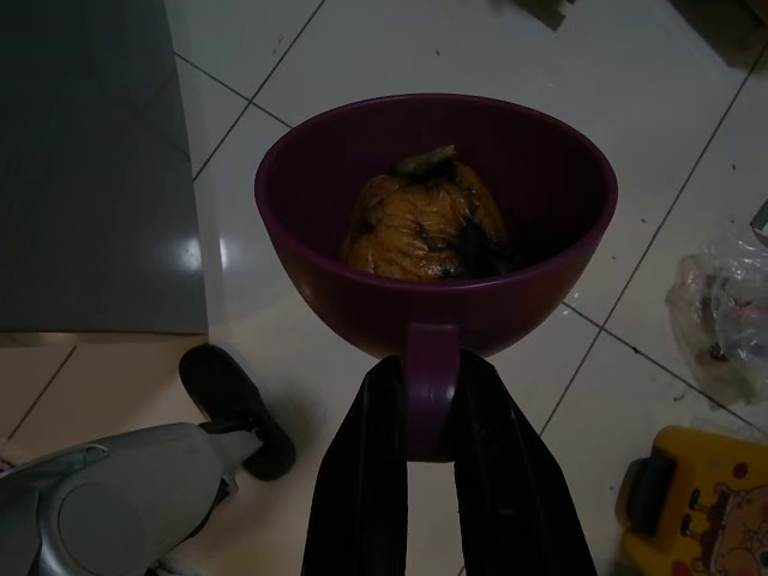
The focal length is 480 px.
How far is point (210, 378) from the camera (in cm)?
59.6
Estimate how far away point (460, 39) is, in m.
0.662
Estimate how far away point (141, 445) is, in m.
0.337
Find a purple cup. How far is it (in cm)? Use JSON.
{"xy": [545, 149], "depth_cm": 14.6}
